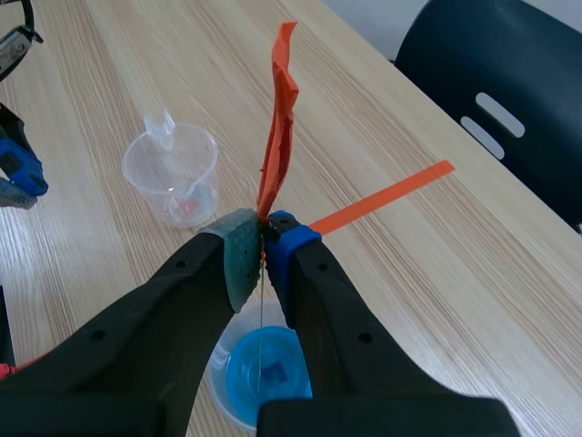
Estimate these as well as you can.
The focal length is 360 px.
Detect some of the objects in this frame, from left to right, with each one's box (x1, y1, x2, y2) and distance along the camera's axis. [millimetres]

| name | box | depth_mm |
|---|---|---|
| clear plastic cup | [123, 111, 218, 228] | 405 |
| clear plastic cup | [206, 300, 312, 432] | 302 |
| orange strip | [310, 160, 454, 235] | 420 |
| black plastic chair | [396, 0, 582, 228] | 540 |

